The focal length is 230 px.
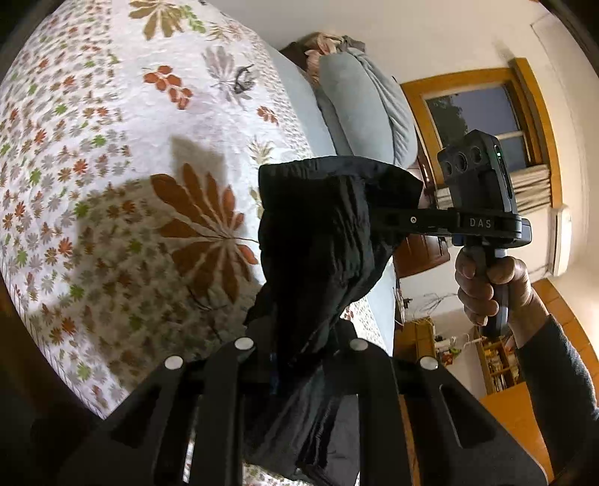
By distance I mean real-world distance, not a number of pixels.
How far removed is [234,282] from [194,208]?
0.327ft

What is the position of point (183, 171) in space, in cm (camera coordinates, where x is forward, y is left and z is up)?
(23.0, 13.4, 8.5)

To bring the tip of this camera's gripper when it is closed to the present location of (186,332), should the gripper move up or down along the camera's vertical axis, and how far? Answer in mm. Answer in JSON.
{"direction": "down", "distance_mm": 47}

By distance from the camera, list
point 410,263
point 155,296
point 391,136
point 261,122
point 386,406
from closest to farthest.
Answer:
point 386,406 < point 155,296 < point 261,122 < point 391,136 < point 410,263

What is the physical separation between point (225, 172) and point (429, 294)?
2.572 m

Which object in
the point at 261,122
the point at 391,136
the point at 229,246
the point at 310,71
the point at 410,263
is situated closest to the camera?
the point at 229,246

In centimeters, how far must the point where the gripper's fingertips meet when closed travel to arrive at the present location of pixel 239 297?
15.8

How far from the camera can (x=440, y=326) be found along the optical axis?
7.665 ft

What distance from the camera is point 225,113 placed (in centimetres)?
32.2

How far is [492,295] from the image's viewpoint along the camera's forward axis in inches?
5.88

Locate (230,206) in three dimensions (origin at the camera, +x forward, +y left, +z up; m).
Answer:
(0.296, 0.094, 0.053)

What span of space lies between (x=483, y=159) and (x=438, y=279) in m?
2.441

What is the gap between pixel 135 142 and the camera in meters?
0.172

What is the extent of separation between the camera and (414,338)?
2.236 metres

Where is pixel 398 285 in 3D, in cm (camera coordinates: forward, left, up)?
(211.8, -96.7, -38.7)

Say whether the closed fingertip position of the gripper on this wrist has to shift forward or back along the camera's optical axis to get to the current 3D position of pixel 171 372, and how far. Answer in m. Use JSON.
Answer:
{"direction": "back", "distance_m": 0.068}

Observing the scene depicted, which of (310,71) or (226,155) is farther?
(310,71)

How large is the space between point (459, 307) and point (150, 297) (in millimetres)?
3006

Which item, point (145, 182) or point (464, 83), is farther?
point (464, 83)

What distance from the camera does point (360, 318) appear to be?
763 millimetres

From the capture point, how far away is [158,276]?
0.583ft

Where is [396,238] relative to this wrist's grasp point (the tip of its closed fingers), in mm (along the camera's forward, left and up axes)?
(25, -69, 40)

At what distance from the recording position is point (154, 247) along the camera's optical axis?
181 millimetres

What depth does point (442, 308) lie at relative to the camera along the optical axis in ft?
7.530

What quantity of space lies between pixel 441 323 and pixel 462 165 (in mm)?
2862

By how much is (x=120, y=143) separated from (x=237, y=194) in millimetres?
185
